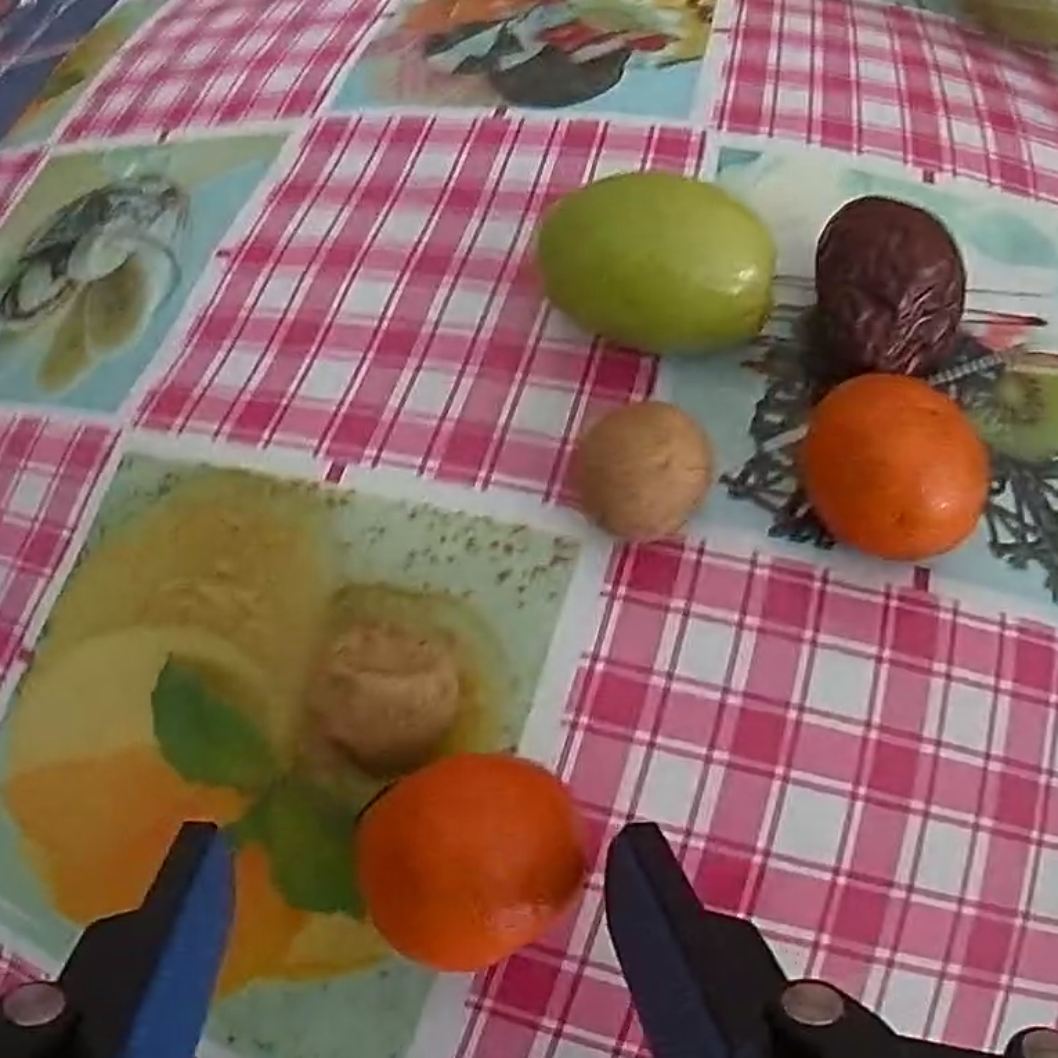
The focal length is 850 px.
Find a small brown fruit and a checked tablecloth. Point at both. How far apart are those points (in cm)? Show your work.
Small brown fruit: pixel (646, 473), depth ≈ 14.1 cm
Checked tablecloth: pixel (833, 726), depth ≈ 13.6 cm
Gap in the image plane ≈ 5.6 cm
Depth gap = 14.1 - 13.6 = 0.5 cm
Distance = √(gap in the image plane² + depth gap²) = √(5.6² + 0.5²) = 5.6 cm
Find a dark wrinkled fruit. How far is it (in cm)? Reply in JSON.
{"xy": [891, 286], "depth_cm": 13.9}
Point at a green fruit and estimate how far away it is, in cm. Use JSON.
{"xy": [656, 263], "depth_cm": 14.8}
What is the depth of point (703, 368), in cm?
17.1
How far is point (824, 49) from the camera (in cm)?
19.9
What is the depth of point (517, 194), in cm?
20.1
